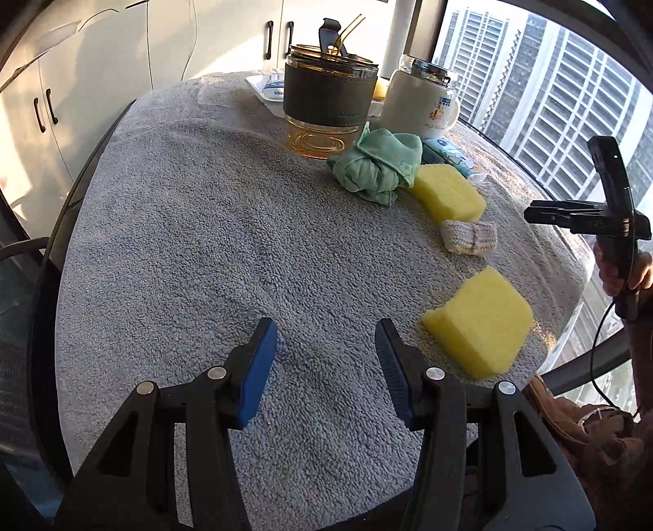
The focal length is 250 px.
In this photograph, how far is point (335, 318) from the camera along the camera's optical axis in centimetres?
14.4

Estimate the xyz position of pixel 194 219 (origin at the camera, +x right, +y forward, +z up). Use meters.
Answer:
(-0.101, 0.175, 0.032)

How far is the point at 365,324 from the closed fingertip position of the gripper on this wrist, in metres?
0.028

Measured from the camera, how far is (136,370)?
104mm

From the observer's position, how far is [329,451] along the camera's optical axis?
9.9cm

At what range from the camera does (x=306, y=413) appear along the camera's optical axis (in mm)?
110

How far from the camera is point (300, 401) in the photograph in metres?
0.113

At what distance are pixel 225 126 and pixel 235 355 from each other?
0.293 metres

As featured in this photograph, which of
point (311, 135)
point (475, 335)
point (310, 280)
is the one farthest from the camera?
point (311, 135)

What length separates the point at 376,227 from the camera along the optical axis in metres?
0.194

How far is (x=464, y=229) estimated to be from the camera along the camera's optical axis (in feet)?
0.593

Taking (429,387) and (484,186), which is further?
(484,186)

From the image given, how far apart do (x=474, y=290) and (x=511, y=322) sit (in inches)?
1.44

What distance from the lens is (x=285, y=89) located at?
8.29 inches

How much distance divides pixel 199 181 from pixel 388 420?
23.4cm

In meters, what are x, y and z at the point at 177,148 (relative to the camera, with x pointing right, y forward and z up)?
(-0.169, 0.235, 0.130)

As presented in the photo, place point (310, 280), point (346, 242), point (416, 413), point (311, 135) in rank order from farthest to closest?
1. point (311, 135)
2. point (346, 242)
3. point (310, 280)
4. point (416, 413)

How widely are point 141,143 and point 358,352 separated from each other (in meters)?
0.354

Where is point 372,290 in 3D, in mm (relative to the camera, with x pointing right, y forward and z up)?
(31, 159, -19)

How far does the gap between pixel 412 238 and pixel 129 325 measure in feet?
0.700

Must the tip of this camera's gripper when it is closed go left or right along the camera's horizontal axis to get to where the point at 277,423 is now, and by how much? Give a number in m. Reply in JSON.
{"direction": "left", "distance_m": 0.023}

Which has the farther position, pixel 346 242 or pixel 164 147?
pixel 164 147

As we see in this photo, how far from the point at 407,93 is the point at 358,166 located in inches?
6.04

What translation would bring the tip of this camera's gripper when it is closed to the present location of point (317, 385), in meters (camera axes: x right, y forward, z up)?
(-0.003, -0.011, -0.030)

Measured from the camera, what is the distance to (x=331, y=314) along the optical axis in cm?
14.5

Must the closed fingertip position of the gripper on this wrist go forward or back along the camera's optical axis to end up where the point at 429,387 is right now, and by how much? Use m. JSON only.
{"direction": "back", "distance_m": 0.062}
